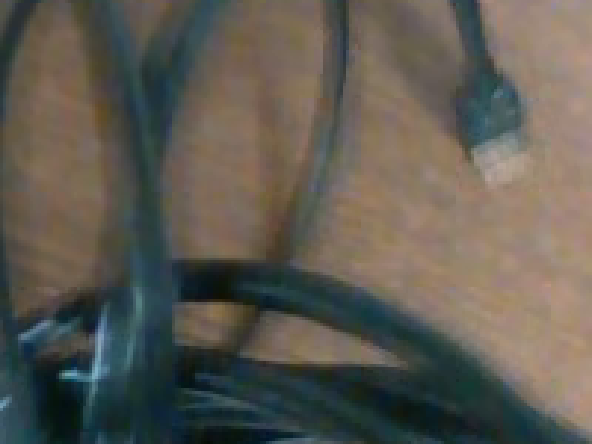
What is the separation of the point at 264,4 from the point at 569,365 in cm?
13.3

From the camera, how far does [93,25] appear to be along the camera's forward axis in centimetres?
22.6

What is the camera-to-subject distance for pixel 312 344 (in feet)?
0.812

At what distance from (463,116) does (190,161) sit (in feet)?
0.260

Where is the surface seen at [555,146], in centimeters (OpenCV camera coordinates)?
(7.1, -2.0, 28.5)

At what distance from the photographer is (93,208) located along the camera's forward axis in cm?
22.3

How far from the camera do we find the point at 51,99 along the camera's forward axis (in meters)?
0.220

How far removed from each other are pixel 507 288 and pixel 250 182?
8.2cm

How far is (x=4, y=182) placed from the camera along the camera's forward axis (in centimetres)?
21.4

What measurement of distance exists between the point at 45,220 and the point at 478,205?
119mm

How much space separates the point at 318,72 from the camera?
252 millimetres

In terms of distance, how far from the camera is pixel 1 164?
0.702 feet

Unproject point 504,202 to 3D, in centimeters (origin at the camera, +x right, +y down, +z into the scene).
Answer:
(5.6, -0.4, 27.6)

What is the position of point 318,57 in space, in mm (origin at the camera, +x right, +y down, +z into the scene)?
(5, -41, 252)

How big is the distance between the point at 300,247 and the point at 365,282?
0.070 feet

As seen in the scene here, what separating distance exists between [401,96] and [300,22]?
0.110ft

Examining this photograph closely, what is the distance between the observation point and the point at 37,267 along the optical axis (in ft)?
0.711

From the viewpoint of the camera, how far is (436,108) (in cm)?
26.7
